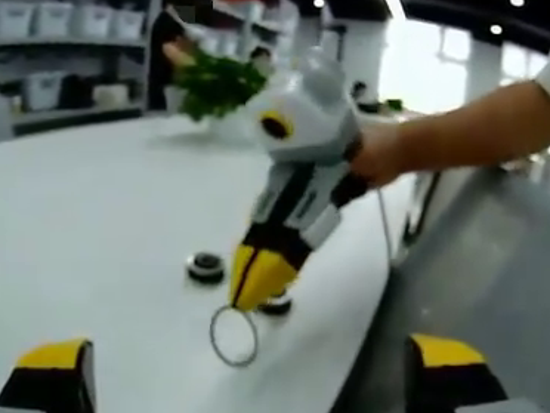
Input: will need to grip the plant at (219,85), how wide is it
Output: 23.4 centimeters
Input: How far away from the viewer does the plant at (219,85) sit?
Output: 90.0 centimeters
